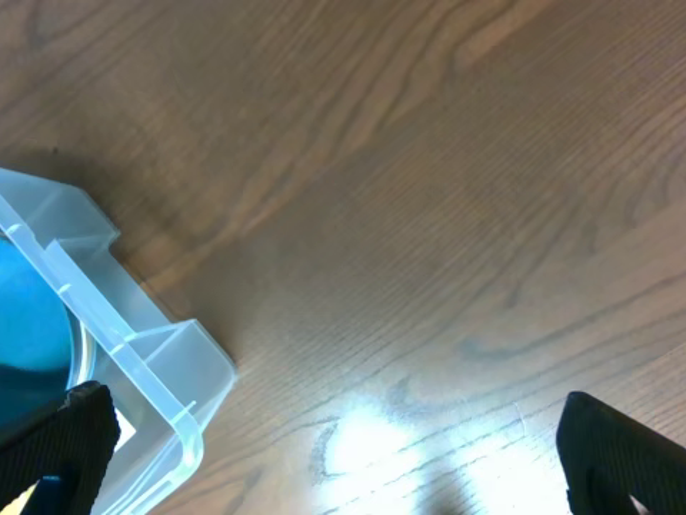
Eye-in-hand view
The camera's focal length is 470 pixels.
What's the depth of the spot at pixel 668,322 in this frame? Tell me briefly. About 36.3 centimetres from the camera.
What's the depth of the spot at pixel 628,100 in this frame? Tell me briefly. About 35.3 centimetres from the camera.
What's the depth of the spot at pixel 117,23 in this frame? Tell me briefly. About 39.7 centimetres from the camera.
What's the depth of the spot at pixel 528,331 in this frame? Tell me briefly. About 37.7 centimetres from the camera.
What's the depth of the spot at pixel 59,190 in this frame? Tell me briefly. About 36.7 centimetres from the camera.
